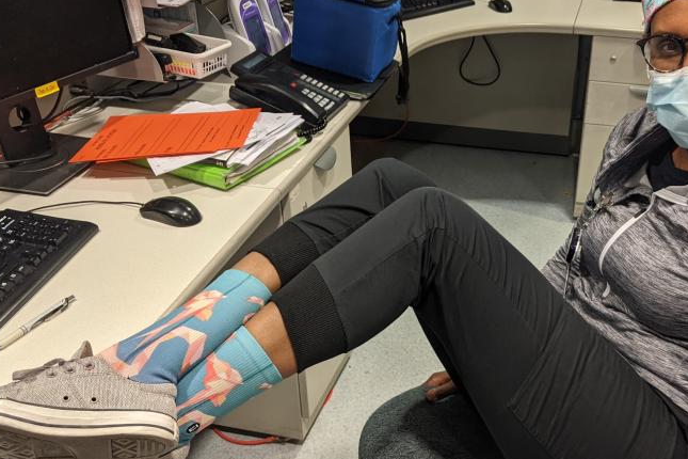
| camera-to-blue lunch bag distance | 5.8 ft. |
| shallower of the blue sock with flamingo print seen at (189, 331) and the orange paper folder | The blue sock with flamingo print. |
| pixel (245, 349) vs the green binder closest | Pixel (245, 349). |
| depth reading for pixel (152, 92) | 5.6 ft. |
